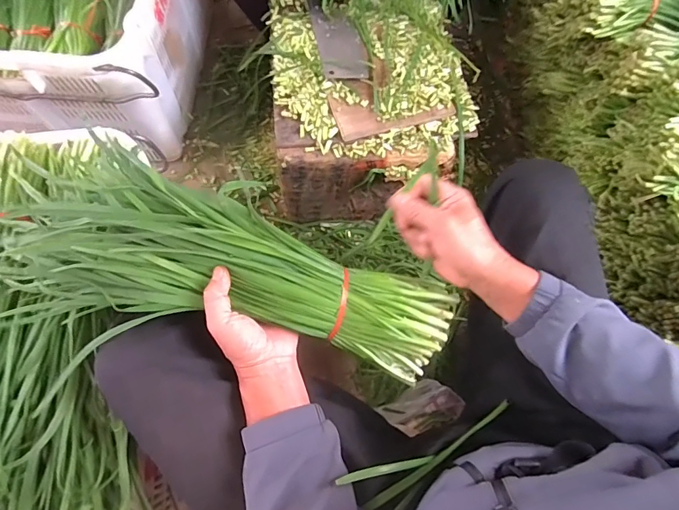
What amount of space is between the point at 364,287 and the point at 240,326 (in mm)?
135

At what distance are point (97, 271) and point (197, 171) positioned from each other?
26.09 inches

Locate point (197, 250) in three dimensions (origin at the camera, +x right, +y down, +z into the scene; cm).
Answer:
(-14.4, -0.5, 43.3)

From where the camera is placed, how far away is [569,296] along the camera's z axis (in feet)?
1.30

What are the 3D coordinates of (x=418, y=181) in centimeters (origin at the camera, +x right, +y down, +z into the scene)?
(8.4, -7.8, 43.8)

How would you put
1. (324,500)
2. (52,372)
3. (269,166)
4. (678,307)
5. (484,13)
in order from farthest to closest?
(484,13)
(269,166)
(678,307)
(52,372)
(324,500)

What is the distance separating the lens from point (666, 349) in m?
0.38

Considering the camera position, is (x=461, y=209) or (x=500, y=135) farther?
(x=500, y=135)

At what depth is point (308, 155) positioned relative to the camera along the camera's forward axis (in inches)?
29.71

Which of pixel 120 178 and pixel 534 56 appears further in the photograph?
pixel 534 56

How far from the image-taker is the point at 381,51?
0.81 metres

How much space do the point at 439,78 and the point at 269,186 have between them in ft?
1.50

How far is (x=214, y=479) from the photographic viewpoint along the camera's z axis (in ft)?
1.36

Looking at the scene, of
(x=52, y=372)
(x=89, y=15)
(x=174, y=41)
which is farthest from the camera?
(x=174, y=41)

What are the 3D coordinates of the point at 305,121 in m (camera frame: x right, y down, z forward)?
(-0.060, -0.242, 0.763)

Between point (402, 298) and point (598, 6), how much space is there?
24.23 inches

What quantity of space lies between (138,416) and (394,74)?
27.33 inches

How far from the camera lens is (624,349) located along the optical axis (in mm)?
390

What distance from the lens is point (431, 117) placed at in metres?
0.77

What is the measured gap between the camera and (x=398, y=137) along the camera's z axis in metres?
0.76

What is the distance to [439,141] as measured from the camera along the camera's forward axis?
0.77 metres

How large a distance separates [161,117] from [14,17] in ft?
0.96

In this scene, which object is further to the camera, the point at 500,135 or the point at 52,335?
the point at 500,135
